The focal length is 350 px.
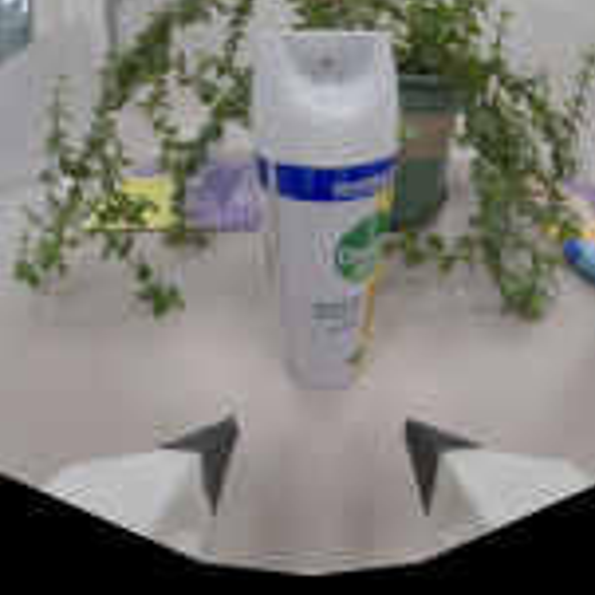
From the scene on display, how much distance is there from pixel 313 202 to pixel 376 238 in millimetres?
38

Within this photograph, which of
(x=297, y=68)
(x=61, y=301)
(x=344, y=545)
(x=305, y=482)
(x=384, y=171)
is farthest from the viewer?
(x=61, y=301)

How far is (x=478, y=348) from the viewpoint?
25.5 centimetres

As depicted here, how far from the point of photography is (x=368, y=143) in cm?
11.9

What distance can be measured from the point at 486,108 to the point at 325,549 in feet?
1.253

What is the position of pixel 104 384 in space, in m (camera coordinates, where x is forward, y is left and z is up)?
(0.244, 0.157, -0.074)

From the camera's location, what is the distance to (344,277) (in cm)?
16.2

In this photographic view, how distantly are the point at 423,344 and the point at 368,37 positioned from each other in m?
0.225

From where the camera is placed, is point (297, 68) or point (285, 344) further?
point (285, 344)

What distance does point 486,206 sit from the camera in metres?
0.256

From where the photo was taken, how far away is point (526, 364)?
0.781 ft

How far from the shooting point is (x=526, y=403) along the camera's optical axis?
21.4 centimetres

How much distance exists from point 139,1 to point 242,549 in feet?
2.202

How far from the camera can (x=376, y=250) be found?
0.161 meters

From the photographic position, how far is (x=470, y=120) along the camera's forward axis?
0.806 feet

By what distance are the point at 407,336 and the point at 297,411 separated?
0.108 m

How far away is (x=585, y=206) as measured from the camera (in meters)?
0.398

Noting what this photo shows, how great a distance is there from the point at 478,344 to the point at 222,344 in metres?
0.210

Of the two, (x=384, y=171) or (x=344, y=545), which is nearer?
(x=384, y=171)

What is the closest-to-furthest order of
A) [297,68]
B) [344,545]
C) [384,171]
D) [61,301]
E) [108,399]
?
1. [297,68]
2. [384,171]
3. [344,545]
4. [108,399]
5. [61,301]

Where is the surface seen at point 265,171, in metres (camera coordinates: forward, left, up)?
(0.135, 0.013, 0.052)

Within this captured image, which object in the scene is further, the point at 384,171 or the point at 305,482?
the point at 305,482

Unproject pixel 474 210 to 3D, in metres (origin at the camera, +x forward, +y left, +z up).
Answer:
(0.401, -0.233, 0.111)
